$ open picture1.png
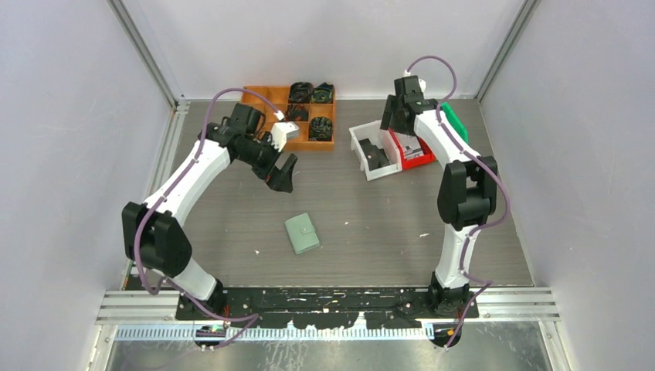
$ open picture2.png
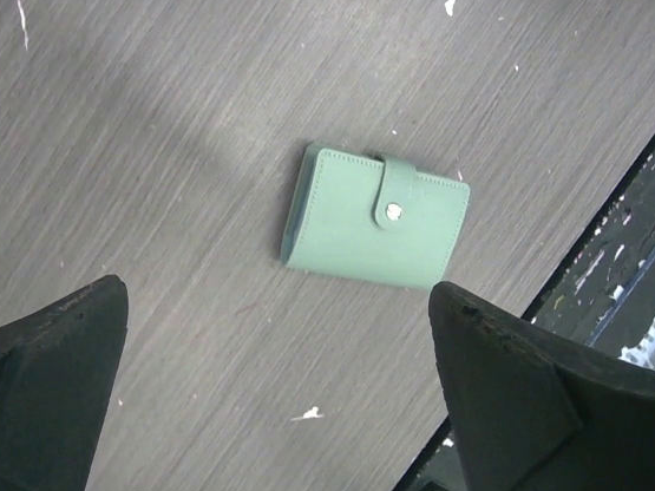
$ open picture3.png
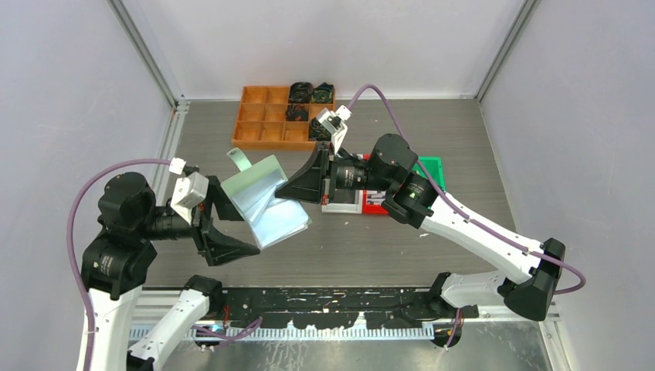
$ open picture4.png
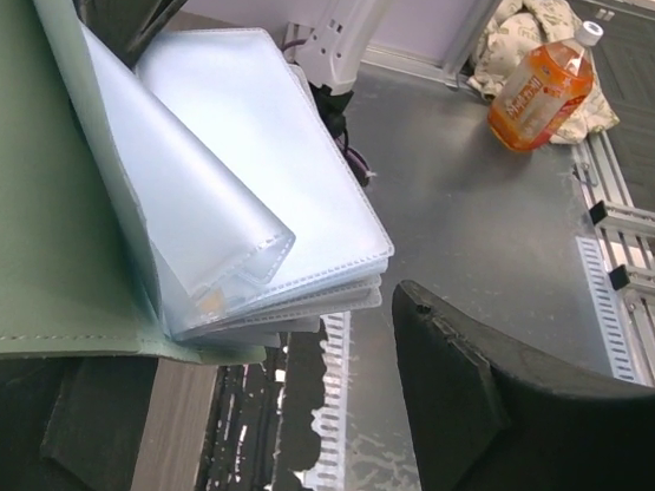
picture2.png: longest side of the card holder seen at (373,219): 10.8 centimeters
